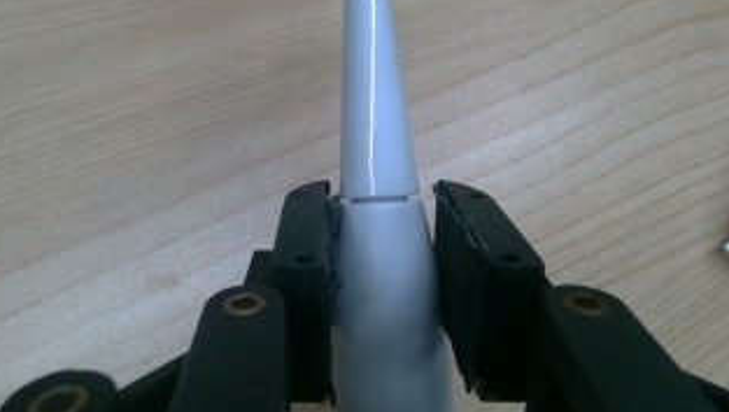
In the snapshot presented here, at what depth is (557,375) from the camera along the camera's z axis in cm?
6.6

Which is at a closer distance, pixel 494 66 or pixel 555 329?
pixel 555 329

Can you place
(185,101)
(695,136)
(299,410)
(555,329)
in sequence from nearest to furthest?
(555,329) → (299,410) → (185,101) → (695,136)

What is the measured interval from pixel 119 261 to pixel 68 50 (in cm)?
6.9

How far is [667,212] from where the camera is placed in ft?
0.544

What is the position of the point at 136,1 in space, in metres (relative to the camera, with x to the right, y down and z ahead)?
(-0.074, -0.066, 0.156)

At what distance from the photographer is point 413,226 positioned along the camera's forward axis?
94mm

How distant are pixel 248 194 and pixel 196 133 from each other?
0.081 ft

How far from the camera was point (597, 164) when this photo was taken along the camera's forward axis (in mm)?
166

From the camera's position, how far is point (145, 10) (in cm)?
15.6

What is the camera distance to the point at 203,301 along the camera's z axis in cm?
13.8

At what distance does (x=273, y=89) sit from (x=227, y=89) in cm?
1.4

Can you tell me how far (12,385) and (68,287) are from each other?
2.8 centimetres

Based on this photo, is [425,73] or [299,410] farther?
[425,73]

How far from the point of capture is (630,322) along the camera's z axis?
2.71 inches

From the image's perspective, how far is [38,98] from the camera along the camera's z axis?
0.144 m

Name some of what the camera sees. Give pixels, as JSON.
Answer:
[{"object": "toothbrush", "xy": [373, 126]}]

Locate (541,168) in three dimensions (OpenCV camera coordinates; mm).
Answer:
(55, -12, 163)
